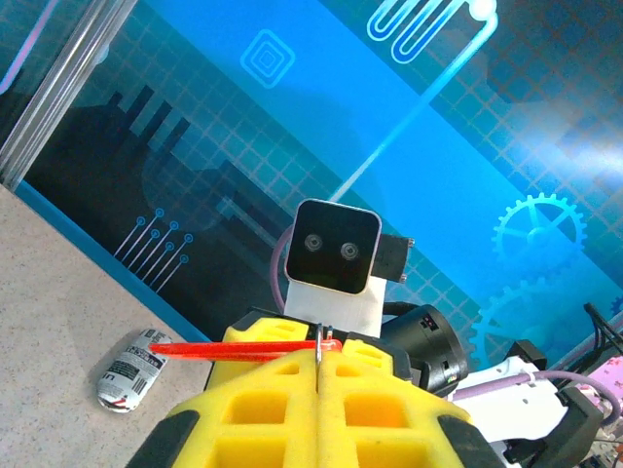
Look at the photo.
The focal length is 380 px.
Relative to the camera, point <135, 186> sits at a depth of 0.715 m.
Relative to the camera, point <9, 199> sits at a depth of 0.654 m.
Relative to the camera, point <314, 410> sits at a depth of 0.064 m.
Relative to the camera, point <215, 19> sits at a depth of 0.634 m.
